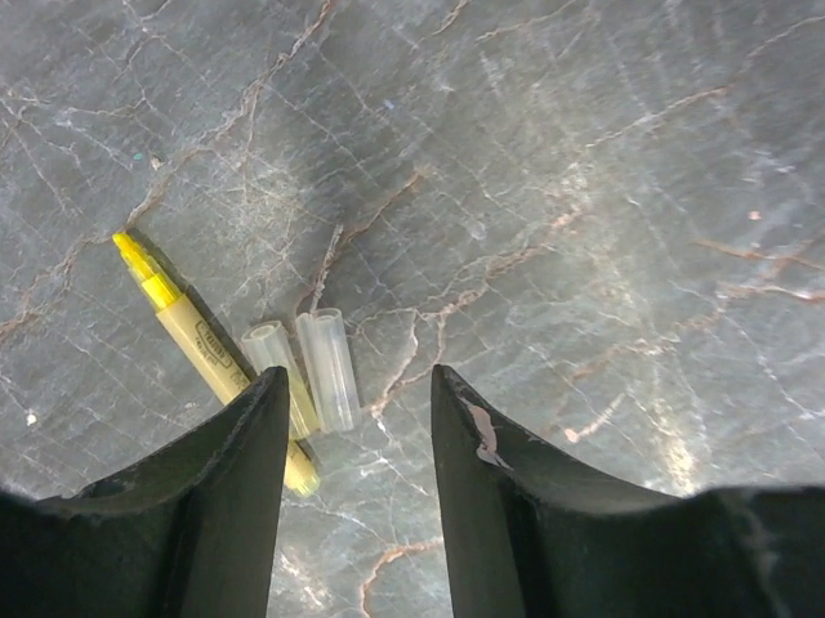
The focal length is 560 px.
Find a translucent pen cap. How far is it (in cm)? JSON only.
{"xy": [321, 328], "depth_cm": 17.2}
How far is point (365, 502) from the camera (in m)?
0.20
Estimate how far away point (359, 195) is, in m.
0.16
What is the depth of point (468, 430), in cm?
9.7
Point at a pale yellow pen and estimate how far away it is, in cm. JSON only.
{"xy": [181, 318], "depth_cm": 16.9}
